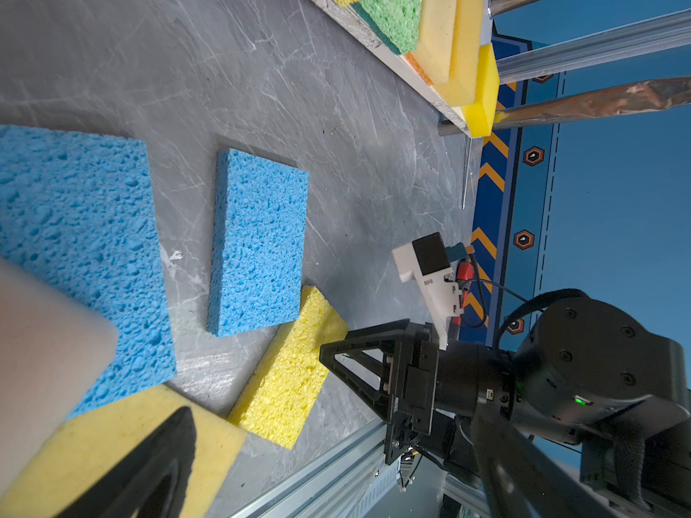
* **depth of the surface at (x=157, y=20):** 16 cm
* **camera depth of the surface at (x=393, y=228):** 42 cm
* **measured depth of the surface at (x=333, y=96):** 29 cm
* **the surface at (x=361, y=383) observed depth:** 26 cm
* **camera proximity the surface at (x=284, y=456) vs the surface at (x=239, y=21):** The surface at (x=239, y=21)
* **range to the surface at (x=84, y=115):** 14 cm
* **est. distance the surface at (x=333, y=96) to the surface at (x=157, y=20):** 16 cm
